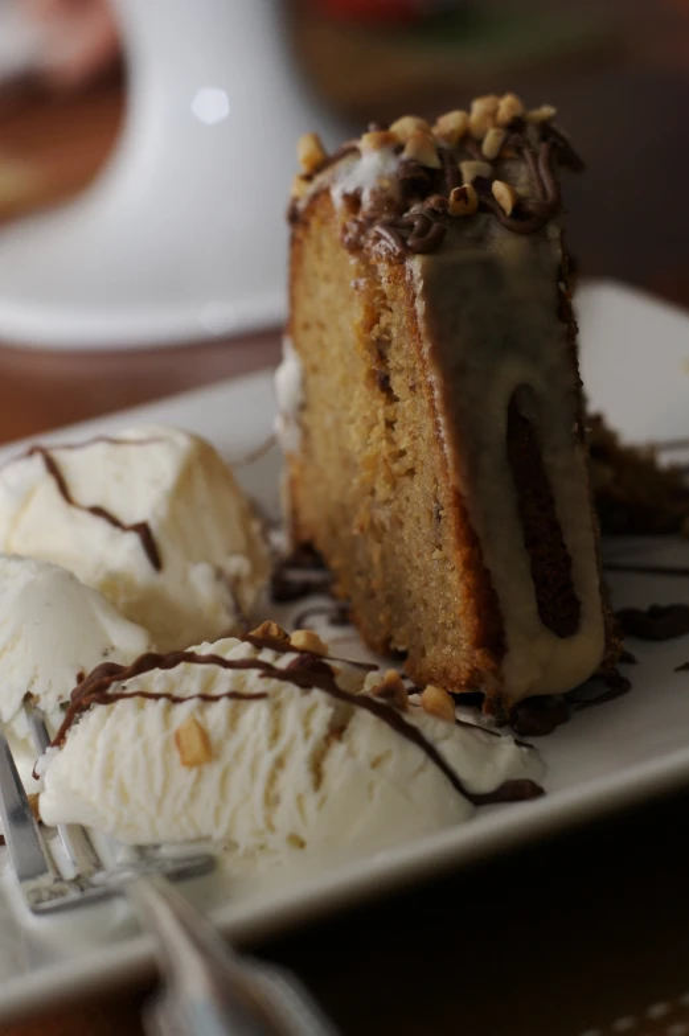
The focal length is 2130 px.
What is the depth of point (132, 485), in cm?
39.8
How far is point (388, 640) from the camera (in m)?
0.383
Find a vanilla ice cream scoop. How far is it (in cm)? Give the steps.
Position in the image: (270, 753)
Opposite edges: (52, 749), (540, 769)
Span in pixels = sqrt((540 - 52)^2 + (769 - 749)^2) = 488 px
True span ≈ 7.3 cm
Distance = focal length * true span / span in pixels = 2130 * 7.3 / 488 = 31.9 cm
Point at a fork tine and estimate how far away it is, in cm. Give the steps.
Position in the image: (64, 830)
Opposite edges: (27, 702), (87, 875)
Span in pixels = sqrt((87 - 27)^2 + (875 - 702)^2) = 183 px
True span ≈ 2.7 cm
Distance = focal length * true span / span in pixels = 2130 * 2.7 / 183 = 31.4 cm
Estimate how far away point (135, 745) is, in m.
0.320
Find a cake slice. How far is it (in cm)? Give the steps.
Position in the image: (447, 401)
Opposite edges: (410, 120), (489, 702)
Span in pixels = sqrt((489 - 410)^2 + (702 - 120)^2) = 587 px
True span ≈ 9.4 cm
Distance = focal length * true span / span in pixels = 2130 * 9.4 / 587 = 34.1 cm
